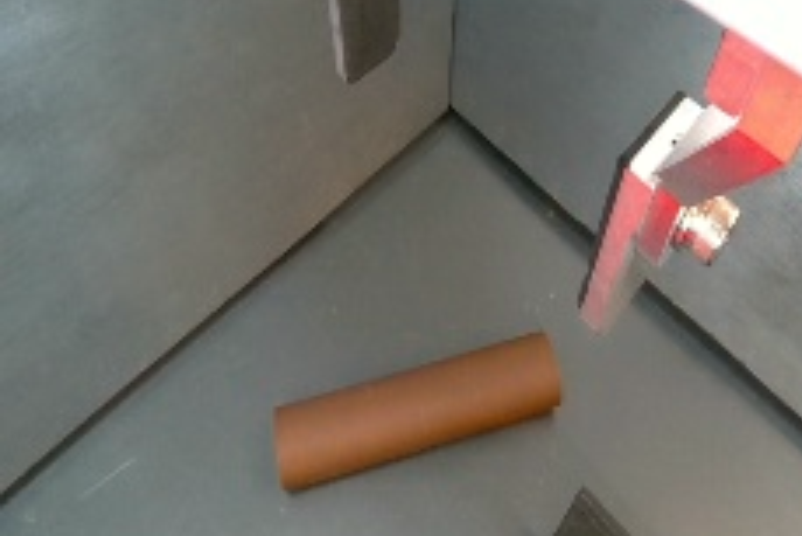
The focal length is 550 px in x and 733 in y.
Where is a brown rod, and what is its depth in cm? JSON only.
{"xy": [408, 415], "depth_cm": 28.2}
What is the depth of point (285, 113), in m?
0.34
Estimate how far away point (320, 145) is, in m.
0.36
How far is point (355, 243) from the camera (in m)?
0.36
